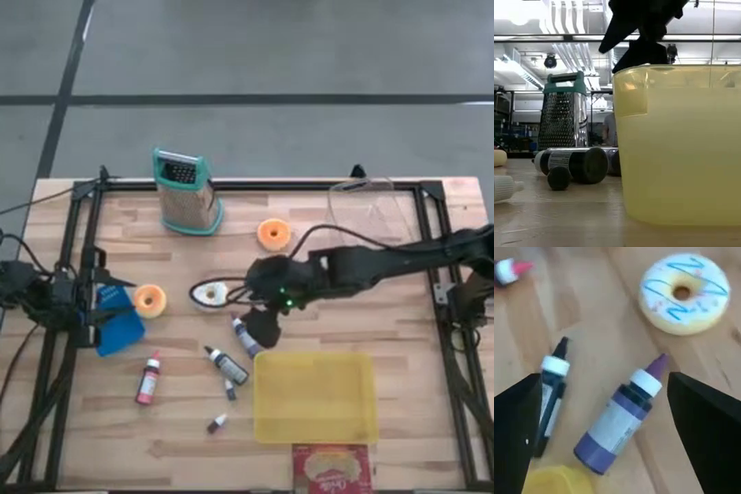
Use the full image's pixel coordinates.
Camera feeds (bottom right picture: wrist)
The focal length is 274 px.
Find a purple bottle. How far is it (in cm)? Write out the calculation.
Pixel: (618, 419)
Endpoints: (585, 466), (666, 356)
Apparent size = sqrt((666 - 585)^2 + (466 - 356)^2) = 137 px
True size: about 11.8 cm
Depth = focal length * true size / apparent size = 274 * 11.8 / 137 = 23.6 cm
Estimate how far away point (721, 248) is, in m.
0.284
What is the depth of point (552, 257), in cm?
34.2
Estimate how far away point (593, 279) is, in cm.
31.6
